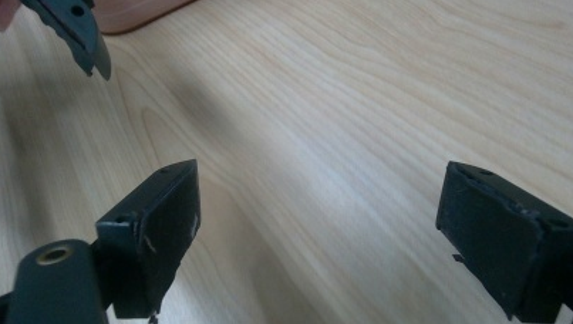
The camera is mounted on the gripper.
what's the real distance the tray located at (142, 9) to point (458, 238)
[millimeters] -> 243
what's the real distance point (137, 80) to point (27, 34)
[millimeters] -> 126
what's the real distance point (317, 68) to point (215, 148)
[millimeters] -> 78
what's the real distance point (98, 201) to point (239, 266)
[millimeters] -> 80
